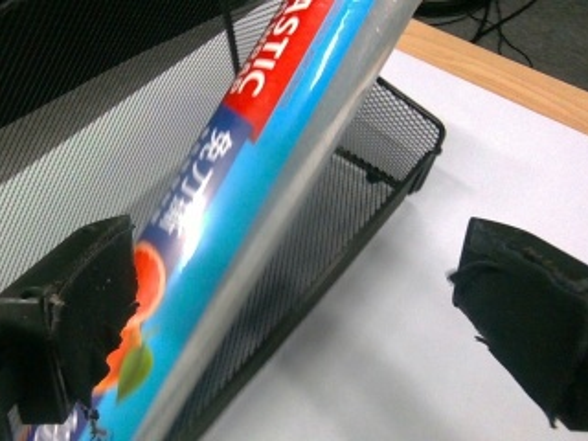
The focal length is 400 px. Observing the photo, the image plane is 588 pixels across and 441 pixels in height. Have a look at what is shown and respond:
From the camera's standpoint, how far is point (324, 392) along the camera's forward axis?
0.757 ft

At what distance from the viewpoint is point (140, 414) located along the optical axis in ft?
0.53

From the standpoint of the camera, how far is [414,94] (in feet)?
1.13

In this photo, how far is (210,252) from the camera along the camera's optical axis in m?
0.16

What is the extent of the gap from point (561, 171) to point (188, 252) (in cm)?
27.6

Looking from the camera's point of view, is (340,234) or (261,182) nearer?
(261,182)

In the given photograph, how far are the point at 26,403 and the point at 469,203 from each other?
0.29 m

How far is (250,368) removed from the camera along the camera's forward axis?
0.19 meters

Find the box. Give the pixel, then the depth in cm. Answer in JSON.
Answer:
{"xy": [252, 173], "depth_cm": 16.8}

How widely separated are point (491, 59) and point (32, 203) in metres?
0.42

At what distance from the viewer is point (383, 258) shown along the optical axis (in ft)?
0.89

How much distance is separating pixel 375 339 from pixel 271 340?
0.08m

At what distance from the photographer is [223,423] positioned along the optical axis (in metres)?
0.22

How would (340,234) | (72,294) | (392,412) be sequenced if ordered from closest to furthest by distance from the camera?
(72,294)
(392,412)
(340,234)

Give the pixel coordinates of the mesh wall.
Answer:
[4, 138]

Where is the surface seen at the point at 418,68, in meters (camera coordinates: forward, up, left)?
(0.360, 0.133, -0.107)

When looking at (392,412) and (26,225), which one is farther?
(26,225)

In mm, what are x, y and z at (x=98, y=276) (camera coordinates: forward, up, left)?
(71, -10, 36)

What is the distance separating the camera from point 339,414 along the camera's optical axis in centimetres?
22.5
